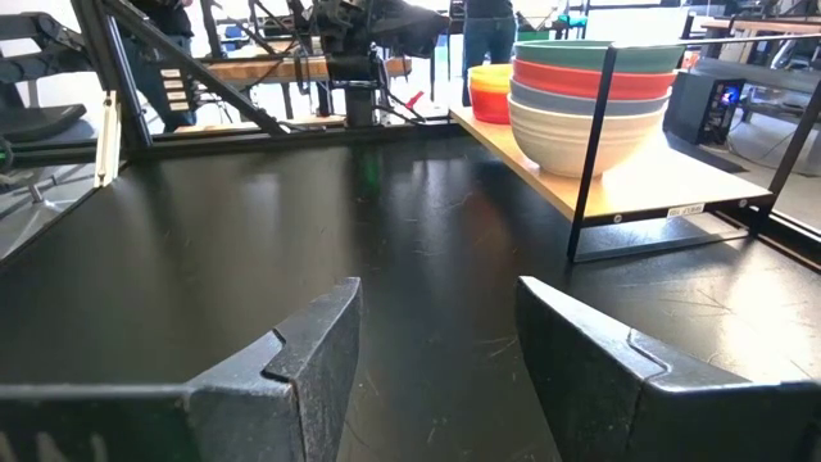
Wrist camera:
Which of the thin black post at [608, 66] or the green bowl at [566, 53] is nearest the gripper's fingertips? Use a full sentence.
Weighing the thin black post at [608, 66] against the green bowl at [566, 53], the one closer to the hand is the thin black post.
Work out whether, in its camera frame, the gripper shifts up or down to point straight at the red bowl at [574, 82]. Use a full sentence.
In this camera frame, the fingers aim at the red bowl at [574, 82] once they move up.
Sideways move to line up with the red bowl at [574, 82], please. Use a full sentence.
The horizontal offset in the image from the tool tip to the red bowl at [574, 82] is 13cm to the right.
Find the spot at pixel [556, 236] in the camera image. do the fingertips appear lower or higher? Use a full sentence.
In the camera image, the fingertips appear lower than the spot at pixel [556, 236].
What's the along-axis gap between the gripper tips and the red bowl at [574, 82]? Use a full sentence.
The approach-axis offset between the TCP and the red bowl at [574, 82] is 29cm.
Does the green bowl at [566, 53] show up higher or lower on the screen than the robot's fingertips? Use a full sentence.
In the shot, the green bowl at [566, 53] appears higher than the robot's fingertips.
